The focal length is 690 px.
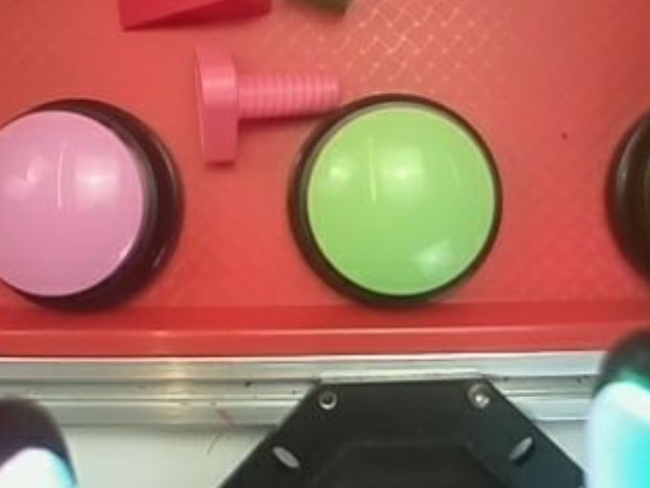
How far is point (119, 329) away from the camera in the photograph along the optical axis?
11.28 inches

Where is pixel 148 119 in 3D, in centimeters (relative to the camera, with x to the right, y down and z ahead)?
(-7.5, -5.3, 29.1)

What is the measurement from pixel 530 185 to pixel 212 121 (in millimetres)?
136

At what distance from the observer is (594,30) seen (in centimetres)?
28.9

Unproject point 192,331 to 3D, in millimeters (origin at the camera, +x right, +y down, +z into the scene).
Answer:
(-54, 36, 282)

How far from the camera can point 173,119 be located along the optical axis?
0.291 m

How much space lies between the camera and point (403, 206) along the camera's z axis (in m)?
0.257

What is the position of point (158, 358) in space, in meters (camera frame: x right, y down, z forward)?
(-0.069, 0.048, 0.289)

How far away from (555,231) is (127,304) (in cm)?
18.4

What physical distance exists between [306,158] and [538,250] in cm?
10.7

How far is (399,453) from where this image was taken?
0.255 meters

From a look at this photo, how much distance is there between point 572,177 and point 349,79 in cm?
10.4

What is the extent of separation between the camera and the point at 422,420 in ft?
0.887

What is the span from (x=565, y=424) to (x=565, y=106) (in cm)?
13.6

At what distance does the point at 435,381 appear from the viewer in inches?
10.97

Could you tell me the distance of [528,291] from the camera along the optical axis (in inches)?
11.44

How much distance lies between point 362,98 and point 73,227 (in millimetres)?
124

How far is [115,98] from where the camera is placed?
0.291 metres
